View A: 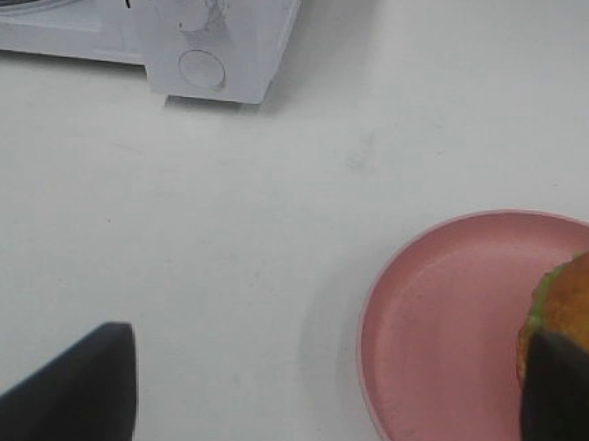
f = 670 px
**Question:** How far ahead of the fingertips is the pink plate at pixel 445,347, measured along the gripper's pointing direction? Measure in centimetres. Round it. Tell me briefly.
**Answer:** That'd be 23 cm.

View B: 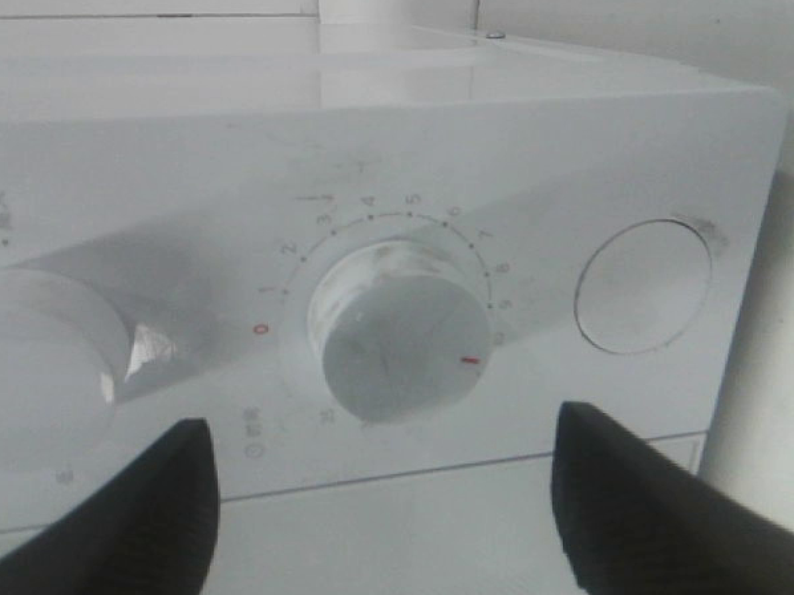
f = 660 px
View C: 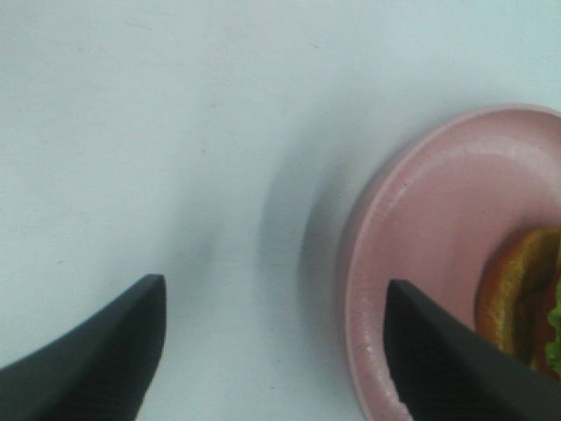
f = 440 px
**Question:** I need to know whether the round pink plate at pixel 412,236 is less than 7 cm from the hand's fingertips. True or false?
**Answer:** False.

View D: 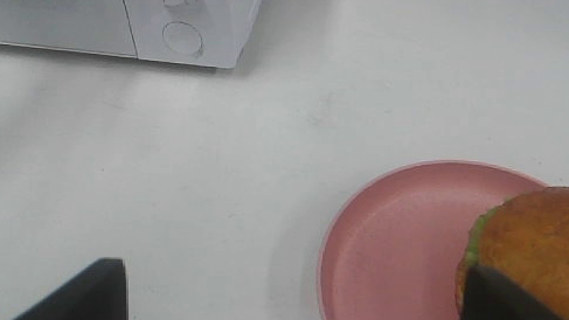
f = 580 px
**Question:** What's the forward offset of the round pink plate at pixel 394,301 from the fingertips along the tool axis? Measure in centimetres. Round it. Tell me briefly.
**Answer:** Close to 22 cm.

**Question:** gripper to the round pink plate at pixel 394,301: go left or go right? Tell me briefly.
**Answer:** That's right.

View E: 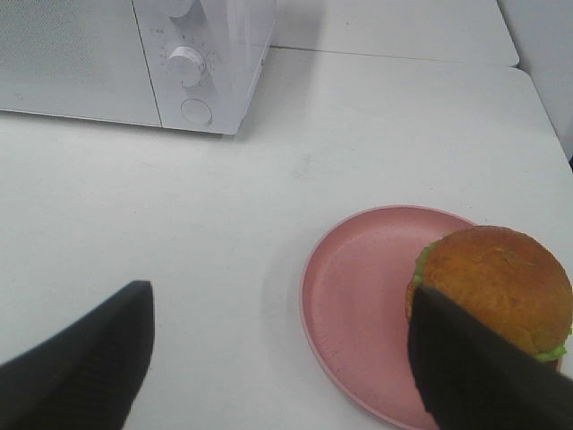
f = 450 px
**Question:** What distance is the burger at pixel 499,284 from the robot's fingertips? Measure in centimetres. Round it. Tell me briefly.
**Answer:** 23 cm.

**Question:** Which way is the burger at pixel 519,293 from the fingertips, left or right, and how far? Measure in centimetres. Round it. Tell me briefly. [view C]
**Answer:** Around 12 cm to the right.

